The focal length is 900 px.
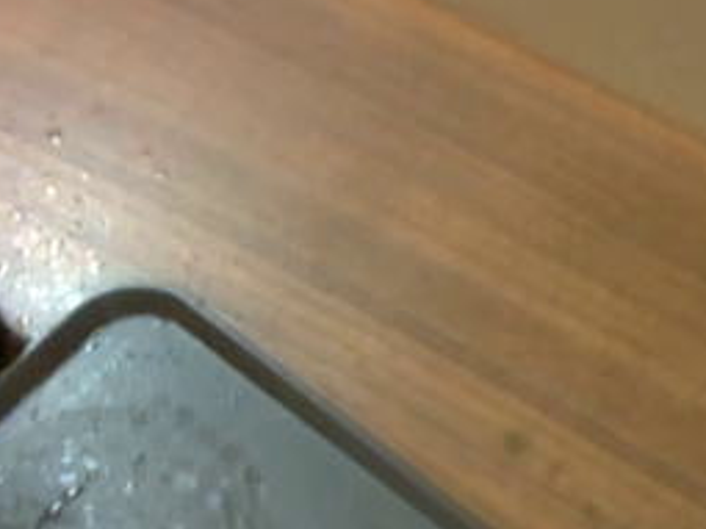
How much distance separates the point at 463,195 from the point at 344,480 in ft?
0.647

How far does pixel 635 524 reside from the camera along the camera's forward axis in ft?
1.517

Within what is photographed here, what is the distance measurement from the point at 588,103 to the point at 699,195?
0.098 metres

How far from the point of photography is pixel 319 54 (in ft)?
2.079

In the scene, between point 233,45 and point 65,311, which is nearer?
point 65,311

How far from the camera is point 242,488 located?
48.6 cm

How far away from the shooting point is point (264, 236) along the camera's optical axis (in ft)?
1.855

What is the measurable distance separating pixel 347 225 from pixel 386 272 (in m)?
0.041

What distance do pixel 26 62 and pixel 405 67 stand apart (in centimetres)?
24.8

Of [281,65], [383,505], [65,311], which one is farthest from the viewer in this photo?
[281,65]

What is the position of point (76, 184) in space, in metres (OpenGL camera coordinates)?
(-0.166, 0.048, -0.590)

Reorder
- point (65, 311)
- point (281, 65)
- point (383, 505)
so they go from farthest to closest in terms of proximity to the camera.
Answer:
1. point (281, 65)
2. point (65, 311)
3. point (383, 505)

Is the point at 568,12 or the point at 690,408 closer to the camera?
the point at 690,408

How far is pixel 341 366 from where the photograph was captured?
51.9 cm

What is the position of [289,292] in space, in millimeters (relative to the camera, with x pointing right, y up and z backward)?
(-36, -17, -545)

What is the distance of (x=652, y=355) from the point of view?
0.510 m

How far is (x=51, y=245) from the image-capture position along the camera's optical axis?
0.570 m

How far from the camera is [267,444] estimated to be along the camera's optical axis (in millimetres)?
497

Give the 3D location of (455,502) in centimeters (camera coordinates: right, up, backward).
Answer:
(5.5, -12.7, -46.9)

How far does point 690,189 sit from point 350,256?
224 millimetres

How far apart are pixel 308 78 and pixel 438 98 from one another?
88 mm

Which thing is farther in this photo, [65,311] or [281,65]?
[281,65]

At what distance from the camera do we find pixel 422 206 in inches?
22.42
